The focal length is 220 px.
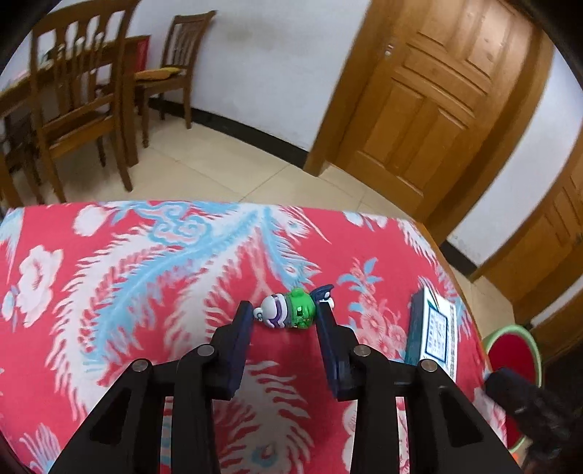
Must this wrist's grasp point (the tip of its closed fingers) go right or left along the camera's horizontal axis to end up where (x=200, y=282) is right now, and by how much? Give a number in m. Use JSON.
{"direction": "left", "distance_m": 0.058}

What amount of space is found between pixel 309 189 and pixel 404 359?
1172mm

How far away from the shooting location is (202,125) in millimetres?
1438

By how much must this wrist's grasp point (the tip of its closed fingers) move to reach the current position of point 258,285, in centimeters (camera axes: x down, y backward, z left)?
(-1.0, -2.5, 1.9)

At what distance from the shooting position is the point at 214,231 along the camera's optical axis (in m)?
0.173

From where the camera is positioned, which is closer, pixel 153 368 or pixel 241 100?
pixel 153 368

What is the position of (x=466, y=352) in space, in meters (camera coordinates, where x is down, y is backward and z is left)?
(0.107, -0.162, -0.189)

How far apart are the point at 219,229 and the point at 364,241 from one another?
139 millimetres

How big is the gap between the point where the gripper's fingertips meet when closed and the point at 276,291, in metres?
0.028

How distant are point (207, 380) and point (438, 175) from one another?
5.015ft

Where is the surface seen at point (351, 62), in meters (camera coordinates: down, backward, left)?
(-0.926, -0.793, -0.323)

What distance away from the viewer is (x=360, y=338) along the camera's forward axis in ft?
0.491

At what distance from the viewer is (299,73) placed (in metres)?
0.953

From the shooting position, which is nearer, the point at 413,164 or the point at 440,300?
the point at 440,300

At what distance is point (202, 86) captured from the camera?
1207 mm

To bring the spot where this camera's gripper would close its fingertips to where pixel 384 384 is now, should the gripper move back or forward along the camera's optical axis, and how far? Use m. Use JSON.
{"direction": "back", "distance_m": 0.071}

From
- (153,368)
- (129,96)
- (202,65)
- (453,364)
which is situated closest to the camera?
(153,368)

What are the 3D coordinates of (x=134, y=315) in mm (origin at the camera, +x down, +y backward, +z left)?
(42, -115, 96)

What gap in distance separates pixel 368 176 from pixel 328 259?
55.48 inches

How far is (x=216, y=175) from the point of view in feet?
3.660

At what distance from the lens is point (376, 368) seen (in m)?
0.067

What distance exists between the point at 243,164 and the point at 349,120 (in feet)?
2.407

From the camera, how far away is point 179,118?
145.9cm

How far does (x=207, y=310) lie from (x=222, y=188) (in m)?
1.023

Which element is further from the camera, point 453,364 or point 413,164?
point 413,164

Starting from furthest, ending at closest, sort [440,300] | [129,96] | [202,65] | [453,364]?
[202,65], [129,96], [440,300], [453,364]

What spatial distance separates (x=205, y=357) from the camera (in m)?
0.073
